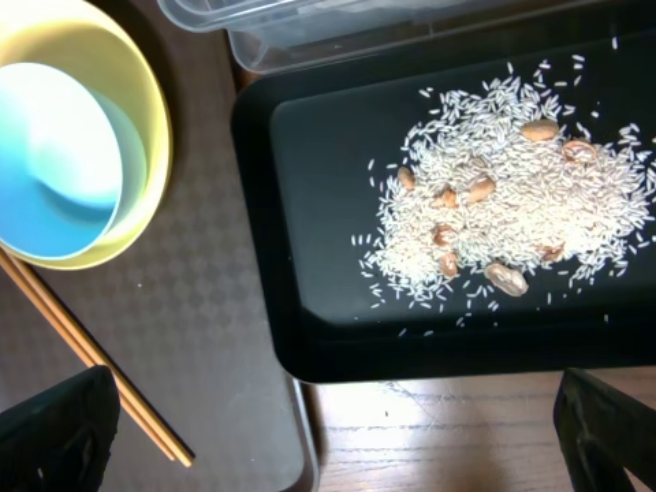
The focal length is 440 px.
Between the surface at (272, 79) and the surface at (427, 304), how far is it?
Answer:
17.2cm.
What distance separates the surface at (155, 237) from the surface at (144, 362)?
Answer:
10.3cm.
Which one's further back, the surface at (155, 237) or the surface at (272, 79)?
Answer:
The surface at (155, 237).
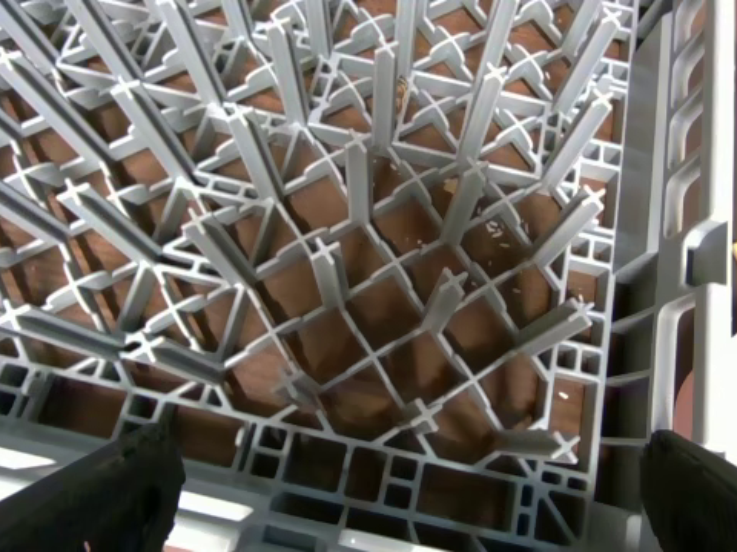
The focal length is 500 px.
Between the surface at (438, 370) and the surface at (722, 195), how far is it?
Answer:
16.0cm.
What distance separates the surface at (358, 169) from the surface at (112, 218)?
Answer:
11.3cm.
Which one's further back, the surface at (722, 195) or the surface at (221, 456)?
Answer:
The surface at (221, 456).
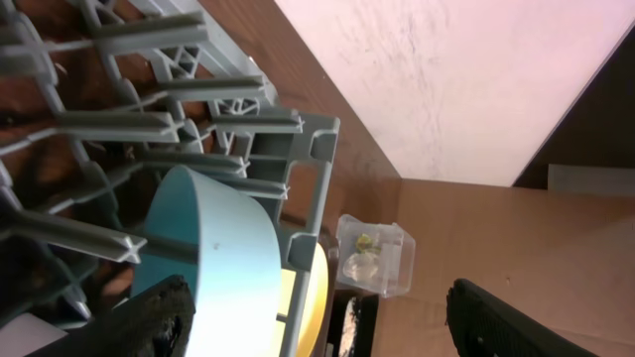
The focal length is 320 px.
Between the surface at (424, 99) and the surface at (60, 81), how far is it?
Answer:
49.8cm.
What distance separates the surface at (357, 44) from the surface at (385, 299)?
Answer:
91.9cm.
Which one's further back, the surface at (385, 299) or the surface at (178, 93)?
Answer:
The surface at (385, 299).
